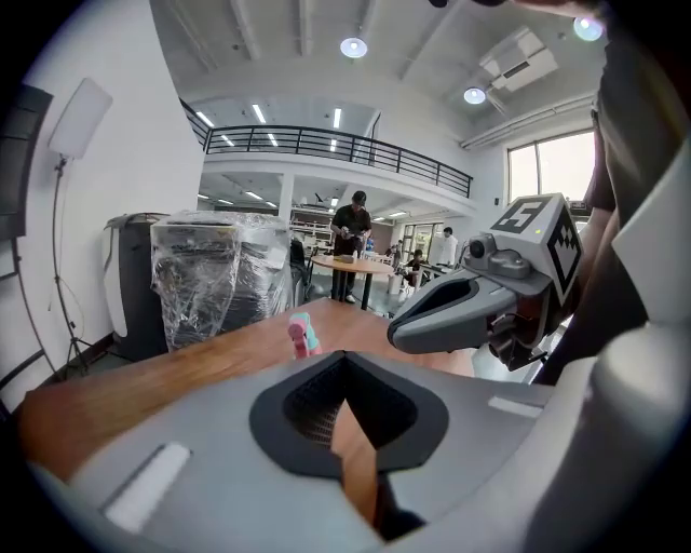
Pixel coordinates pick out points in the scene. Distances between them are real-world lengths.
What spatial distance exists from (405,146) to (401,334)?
483.1 cm

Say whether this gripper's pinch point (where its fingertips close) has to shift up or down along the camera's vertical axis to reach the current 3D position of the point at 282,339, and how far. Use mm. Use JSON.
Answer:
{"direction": "down", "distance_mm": 124}

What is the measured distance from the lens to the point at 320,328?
1.556 feet

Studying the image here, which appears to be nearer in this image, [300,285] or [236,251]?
[236,251]

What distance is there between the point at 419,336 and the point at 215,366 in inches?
14.72

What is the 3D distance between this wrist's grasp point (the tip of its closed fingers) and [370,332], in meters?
0.41

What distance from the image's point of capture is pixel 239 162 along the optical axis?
9.923 feet

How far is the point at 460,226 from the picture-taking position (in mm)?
4069

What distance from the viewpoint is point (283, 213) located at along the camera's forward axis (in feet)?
11.54

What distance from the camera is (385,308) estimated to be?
2551mm

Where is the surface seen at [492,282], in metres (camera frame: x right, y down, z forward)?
(0.121, 0.009, 0.107)

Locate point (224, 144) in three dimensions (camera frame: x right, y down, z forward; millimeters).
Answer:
(-3020, -3189, 2905)

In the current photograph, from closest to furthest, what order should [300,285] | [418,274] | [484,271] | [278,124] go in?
1. [484,271]
2. [300,285]
3. [418,274]
4. [278,124]

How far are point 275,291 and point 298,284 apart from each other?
86.4 centimetres

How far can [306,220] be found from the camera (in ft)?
13.55

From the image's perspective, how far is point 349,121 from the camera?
3.40 m

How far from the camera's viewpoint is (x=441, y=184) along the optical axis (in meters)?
3.66

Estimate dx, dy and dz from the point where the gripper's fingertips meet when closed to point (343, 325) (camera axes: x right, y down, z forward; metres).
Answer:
(-0.011, 0.122, 0.401)

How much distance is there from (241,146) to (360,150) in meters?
2.90

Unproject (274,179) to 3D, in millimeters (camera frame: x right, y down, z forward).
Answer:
(-1778, -2331, 3662)

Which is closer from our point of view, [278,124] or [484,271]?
[484,271]

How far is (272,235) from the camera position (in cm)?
60.8

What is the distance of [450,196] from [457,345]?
4.80 m

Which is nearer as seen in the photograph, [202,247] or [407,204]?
[202,247]

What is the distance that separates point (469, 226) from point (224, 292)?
5232 mm

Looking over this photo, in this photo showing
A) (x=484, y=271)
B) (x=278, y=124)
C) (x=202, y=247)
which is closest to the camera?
(x=484, y=271)

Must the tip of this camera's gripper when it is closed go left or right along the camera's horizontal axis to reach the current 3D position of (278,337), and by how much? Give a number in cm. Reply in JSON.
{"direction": "left", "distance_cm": 18.4}
